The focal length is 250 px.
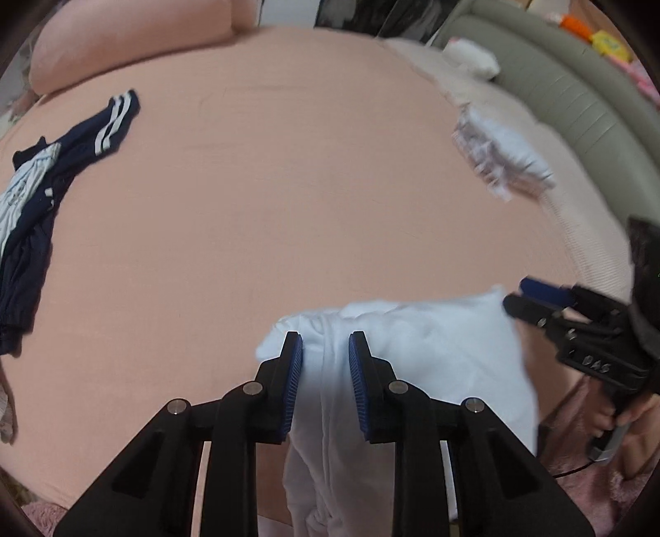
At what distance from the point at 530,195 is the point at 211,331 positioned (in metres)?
0.517

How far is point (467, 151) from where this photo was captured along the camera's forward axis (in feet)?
1.150

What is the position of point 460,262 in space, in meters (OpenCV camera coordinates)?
(0.135, -0.011, 0.227)

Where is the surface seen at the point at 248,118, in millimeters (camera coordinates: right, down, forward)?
(-97, -197, 267)

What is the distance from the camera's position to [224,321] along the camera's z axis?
6.27 inches

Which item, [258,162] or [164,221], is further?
[258,162]

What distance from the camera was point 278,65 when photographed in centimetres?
37.8

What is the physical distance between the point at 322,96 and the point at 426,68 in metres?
0.611

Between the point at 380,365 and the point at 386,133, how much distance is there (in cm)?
32.2

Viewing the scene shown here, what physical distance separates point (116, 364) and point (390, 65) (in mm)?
843

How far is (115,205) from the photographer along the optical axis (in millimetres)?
177

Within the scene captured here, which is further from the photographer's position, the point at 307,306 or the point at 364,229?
the point at 364,229

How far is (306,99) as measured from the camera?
1.031 ft

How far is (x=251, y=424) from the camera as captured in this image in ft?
0.210

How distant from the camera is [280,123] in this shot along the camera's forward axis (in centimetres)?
27.0

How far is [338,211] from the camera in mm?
221

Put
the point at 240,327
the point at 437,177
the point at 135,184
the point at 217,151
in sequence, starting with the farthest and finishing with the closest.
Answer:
the point at 437,177
the point at 217,151
the point at 135,184
the point at 240,327

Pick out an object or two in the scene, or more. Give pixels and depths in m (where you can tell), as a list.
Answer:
- bed (288,186): 0.224 m
- white garment (433,355)
